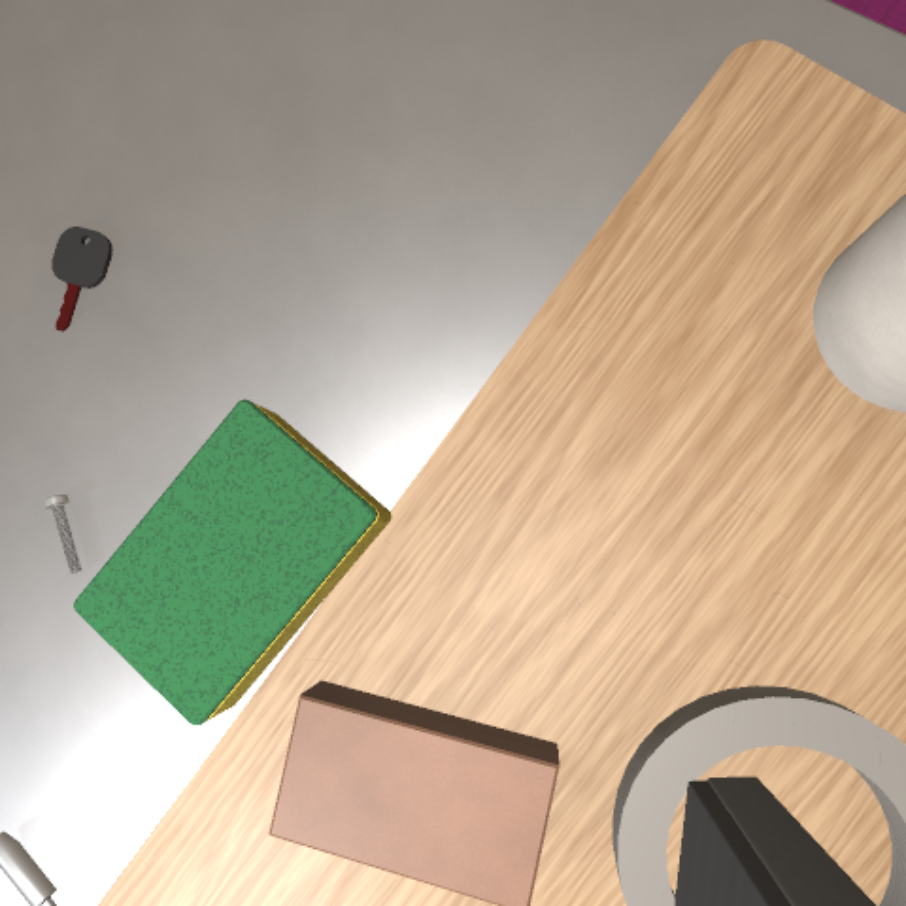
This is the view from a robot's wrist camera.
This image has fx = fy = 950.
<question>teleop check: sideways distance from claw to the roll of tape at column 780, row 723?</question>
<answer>right by 15.3 cm</answer>
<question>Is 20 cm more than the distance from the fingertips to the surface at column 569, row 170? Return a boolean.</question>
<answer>false</answer>
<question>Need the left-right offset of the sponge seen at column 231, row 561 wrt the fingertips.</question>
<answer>left by 2.7 cm</answer>
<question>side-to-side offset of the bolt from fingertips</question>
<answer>left by 9.8 cm</answer>
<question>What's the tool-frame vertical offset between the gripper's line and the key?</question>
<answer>up by 3.4 cm</answer>
